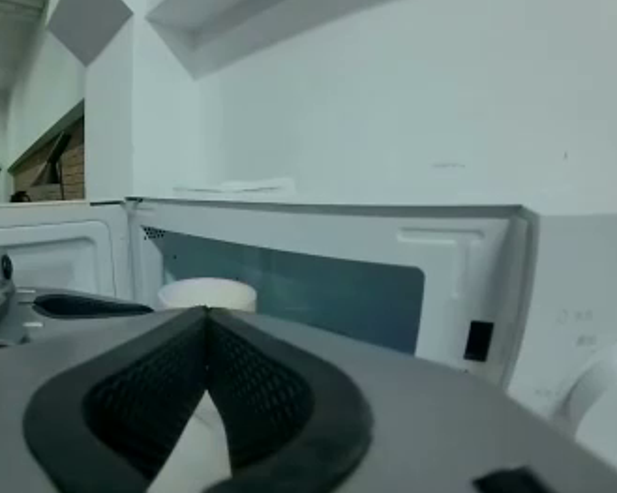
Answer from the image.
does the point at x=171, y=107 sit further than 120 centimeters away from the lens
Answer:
no
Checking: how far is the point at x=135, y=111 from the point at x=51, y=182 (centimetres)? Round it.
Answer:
Around 73 centimeters, point to point.
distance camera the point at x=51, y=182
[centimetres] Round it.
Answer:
That's 82 centimeters.
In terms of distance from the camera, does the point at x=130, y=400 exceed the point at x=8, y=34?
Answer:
no
